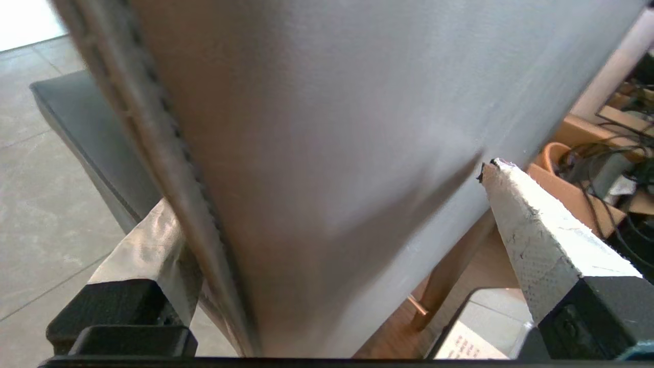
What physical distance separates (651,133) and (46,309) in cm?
154.3

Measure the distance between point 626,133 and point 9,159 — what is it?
1.82 m

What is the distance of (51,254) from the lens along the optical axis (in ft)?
2.68

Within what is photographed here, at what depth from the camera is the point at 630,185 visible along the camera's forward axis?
0.78 m

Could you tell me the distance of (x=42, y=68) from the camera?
4.598 feet

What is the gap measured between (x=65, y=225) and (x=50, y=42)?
110.7cm

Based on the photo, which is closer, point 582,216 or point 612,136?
point 582,216

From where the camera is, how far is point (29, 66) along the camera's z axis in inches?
55.23

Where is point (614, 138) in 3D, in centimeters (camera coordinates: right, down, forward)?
(77.2, -13.6, 88.3)

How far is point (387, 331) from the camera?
75.0cm

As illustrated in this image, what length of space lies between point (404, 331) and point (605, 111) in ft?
2.75

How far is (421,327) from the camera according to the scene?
2.495ft

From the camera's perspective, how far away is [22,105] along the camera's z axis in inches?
48.04

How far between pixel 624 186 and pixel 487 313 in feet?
1.85

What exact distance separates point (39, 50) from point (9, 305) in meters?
1.29

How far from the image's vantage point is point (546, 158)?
0.88 meters

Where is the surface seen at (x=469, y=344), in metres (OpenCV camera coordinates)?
(0.213, 0.235, 0.496)

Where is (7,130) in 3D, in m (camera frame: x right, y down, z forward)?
(-1.103, -0.201, 1.118)

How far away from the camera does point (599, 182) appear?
2.670 feet
